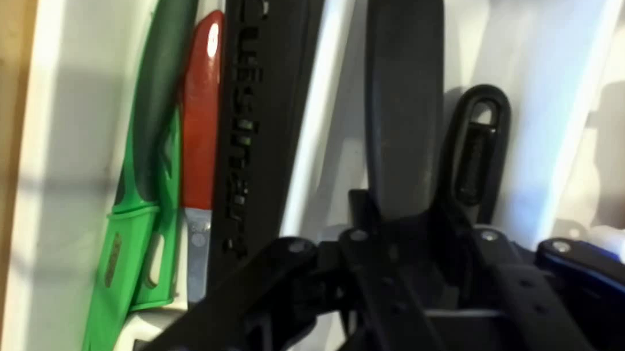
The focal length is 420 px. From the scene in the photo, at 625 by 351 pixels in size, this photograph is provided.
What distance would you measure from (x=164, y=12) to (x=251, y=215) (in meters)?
0.090

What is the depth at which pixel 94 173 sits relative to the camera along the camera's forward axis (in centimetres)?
18.0

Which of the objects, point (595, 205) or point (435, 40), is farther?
point (595, 205)

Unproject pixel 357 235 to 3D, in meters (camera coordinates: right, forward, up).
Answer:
(0.014, 0.126, -0.018)

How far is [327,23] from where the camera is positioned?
149 mm

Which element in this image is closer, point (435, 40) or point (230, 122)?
point (435, 40)

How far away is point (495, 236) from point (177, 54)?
0.138 meters

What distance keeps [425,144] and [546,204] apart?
0.050 m

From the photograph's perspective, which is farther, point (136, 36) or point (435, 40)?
point (136, 36)

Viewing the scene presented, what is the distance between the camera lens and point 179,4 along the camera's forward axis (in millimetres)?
170

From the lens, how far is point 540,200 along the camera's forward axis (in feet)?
0.510

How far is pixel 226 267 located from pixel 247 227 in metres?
0.023

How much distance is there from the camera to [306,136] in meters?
0.154

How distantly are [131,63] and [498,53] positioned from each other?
0.160 metres

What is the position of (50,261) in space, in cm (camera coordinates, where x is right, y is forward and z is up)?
(-10.3, 16.7, -3.4)

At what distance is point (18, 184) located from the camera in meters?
0.154

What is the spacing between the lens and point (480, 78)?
185mm

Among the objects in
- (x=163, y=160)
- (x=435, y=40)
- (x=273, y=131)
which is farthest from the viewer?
(x=163, y=160)

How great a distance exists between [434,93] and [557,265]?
0.068m

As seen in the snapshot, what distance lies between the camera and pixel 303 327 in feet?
0.401

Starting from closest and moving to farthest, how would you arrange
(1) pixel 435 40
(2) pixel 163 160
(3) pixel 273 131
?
(1) pixel 435 40 → (3) pixel 273 131 → (2) pixel 163 160

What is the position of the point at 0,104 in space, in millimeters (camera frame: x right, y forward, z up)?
(-103, 141, 23)

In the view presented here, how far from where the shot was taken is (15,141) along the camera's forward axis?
0.151m
